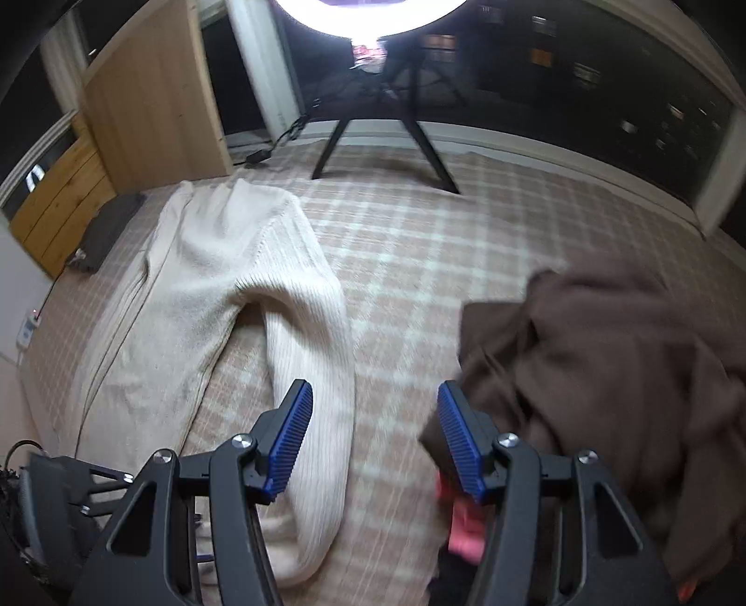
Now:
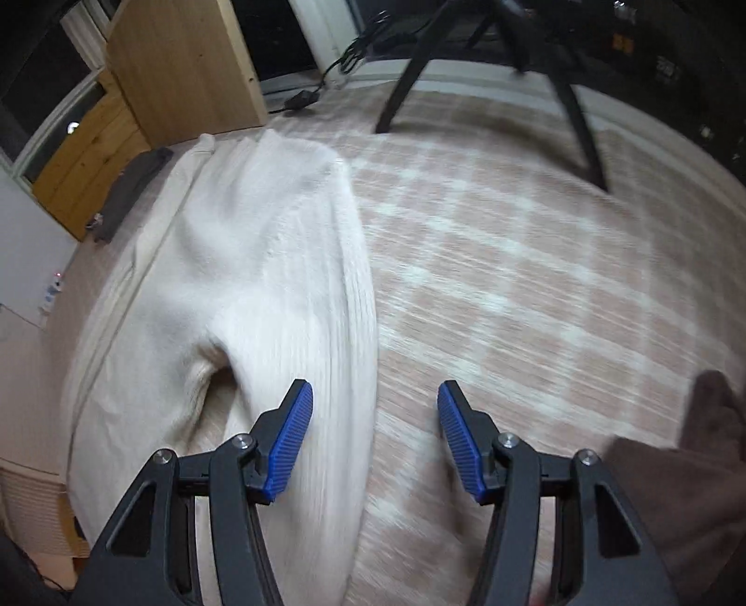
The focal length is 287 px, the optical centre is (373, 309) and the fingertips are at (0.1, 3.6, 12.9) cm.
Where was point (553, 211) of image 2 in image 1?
[420, 210]
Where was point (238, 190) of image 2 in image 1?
[227, 218]
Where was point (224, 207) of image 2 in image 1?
[218, 229]
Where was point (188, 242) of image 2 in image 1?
[191, 254]
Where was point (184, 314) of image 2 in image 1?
[196, 301]
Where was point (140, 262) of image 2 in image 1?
[152, 271]
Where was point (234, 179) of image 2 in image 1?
[220, 212]
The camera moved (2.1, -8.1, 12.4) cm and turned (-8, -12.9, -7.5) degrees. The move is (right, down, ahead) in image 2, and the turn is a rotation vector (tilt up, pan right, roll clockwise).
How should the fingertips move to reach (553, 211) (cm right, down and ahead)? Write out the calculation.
Match in image 1: (420, 210)
Lens distortion: too large to triangulate
Depth by eye ≈ 16.3 cm
Right of the camera ≈ 12.6 cm
Down from the camera ≈ -6.8 cm
From the fingertips = (right, down, depth) − fingertips = (12.6, -6.8, 16.3) − (0.1, 3.6, 12.9) = (12.5, -10.4, 3.4) cm
Between the fingers? no
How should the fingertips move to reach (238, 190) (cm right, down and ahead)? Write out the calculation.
Match in image 1: (227, 218)
Lens distortion: too large to triangulate
Depth by eye ≈ 20.8 cm
Right of the camera ≈ -11.3 cm
Down from the camera ≈ -10.1 cm
From the fingertips = (right, down, depth) − fingertips = (-11.3, -10.1, 20.8) − (0.1, 3.6, 12.9) = (-11.4, -13.7, 7.9) cm
Between the fingers? no
